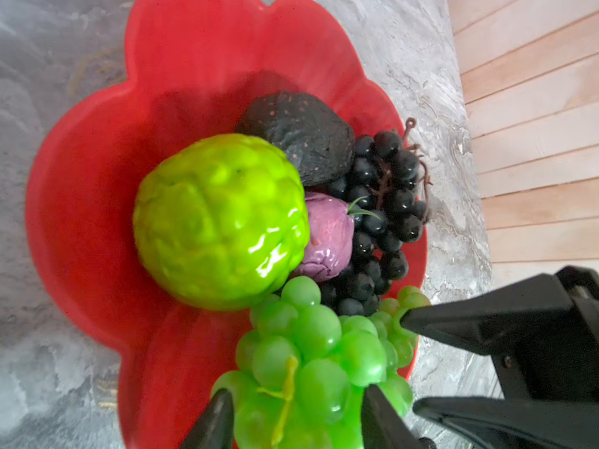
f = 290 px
In a nearest-first ordering of the small purple ball seen at column 328, row 234 and the bumpy lime-green ball seen at column 218, row 221 by distance from the camera, would placing the bumpy lime-green ball seen at column 218, row 221 second be wrong or correct? wrong
Which way in the image would the bumpy lime-green ball seen at column 218, row 221 need to slide to cover the small purple ball seen at column 328, row 234, left or right? right
From the camera's view, which of the two is not the rightmost: the bumpy lime-green ball seen at column 218, row 221 or the small purple ball seen at column 328, row 234? the bumpy lime-green ball
